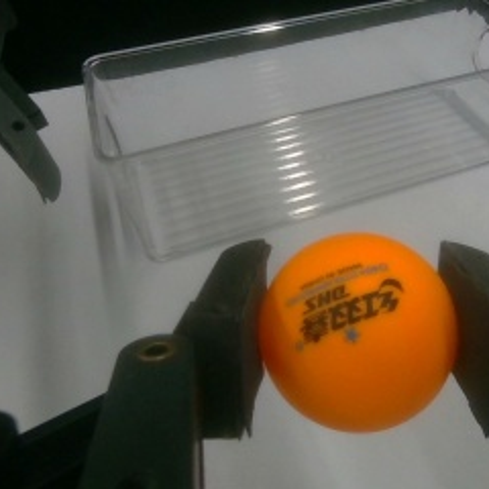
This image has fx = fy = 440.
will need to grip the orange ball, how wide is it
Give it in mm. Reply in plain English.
My estimate is 33 millimetres.
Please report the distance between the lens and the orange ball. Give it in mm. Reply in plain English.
Roughly 64 millimetres from the viewpoint.
